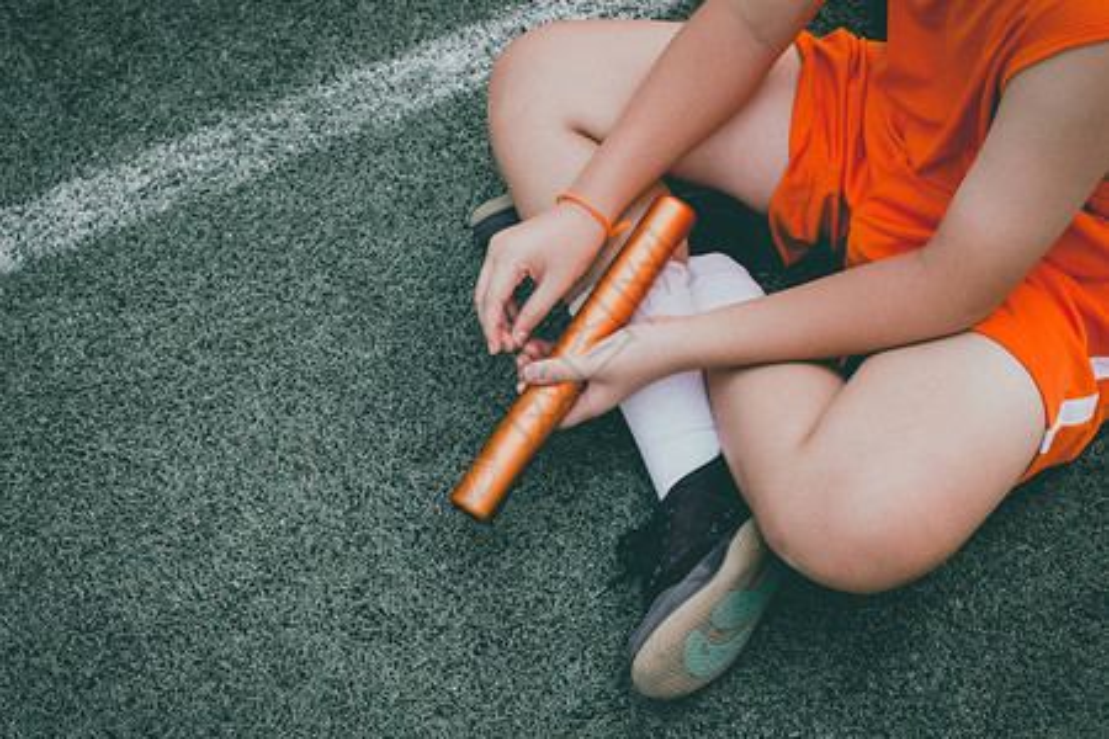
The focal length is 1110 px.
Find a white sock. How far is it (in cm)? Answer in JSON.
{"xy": [671, 397], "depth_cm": 93.8}
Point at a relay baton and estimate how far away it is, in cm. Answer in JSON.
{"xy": [570, 343], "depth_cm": 89.7}
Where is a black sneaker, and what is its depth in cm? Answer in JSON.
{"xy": [696, 585], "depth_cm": 88.5}
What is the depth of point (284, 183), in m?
1.107
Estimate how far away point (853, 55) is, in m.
0.938
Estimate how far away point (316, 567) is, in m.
1.000
